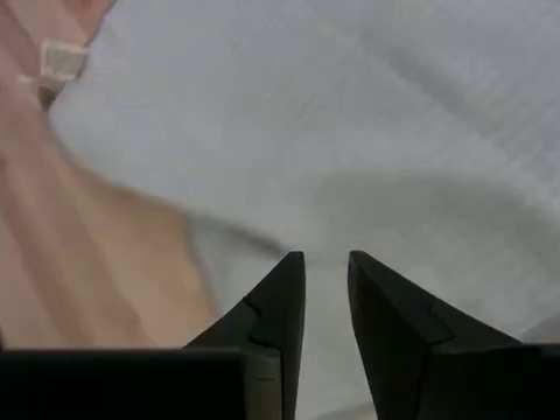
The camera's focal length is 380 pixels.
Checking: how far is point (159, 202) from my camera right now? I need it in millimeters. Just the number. 254
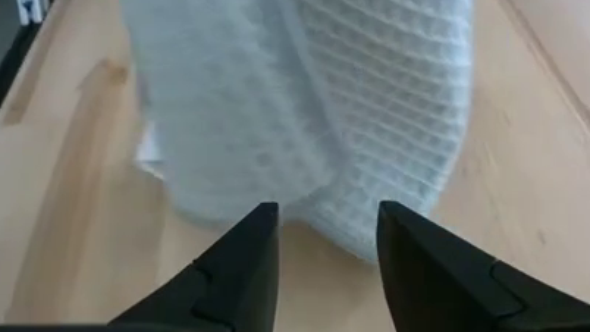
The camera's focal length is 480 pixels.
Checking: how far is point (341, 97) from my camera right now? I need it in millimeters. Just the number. 151
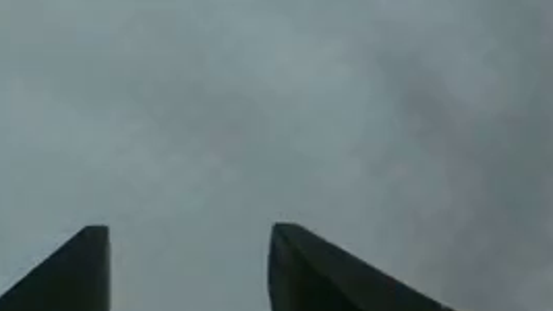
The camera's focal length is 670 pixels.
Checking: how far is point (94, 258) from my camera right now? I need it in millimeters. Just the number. 89
